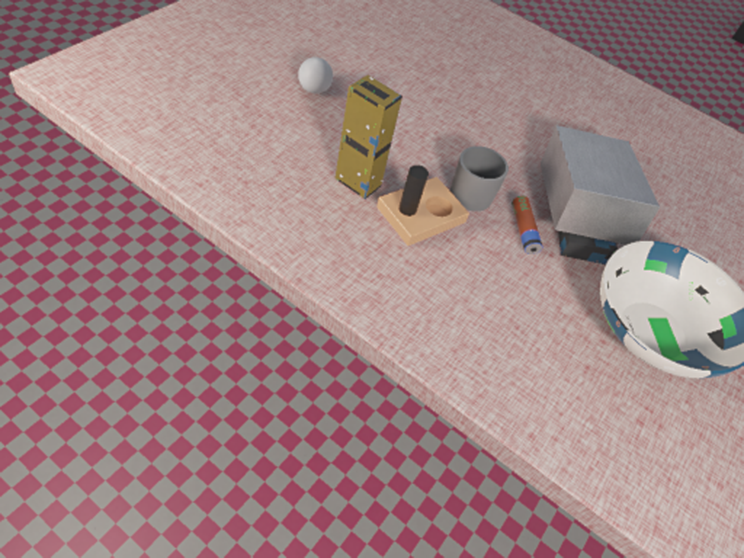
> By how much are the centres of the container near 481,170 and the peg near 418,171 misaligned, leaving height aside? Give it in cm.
Approximately 8.6cm
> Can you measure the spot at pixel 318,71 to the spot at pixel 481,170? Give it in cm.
Approximately 21.4cm
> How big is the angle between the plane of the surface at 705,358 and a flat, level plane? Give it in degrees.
Approximately 41 degrees
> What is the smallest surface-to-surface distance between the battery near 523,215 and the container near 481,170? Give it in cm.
Approximately 1.8cm
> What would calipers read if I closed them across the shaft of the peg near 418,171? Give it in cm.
Approximately 1.9cm
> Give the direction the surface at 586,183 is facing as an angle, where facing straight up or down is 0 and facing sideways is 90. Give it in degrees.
Approximately 11 degrees
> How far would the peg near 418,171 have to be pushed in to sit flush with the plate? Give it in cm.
Approximately 5.1cm
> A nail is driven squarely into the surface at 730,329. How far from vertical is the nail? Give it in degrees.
Approximately 55 degrees
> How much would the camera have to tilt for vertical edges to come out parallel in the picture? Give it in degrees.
Approximately 52 degrees
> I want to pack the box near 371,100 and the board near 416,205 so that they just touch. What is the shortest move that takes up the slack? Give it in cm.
Approximately 1.4cm
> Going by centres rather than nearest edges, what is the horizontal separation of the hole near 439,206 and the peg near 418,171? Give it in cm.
Approximately 3.4cm
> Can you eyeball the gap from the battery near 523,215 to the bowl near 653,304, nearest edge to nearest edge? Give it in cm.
Approximately 6.6cm
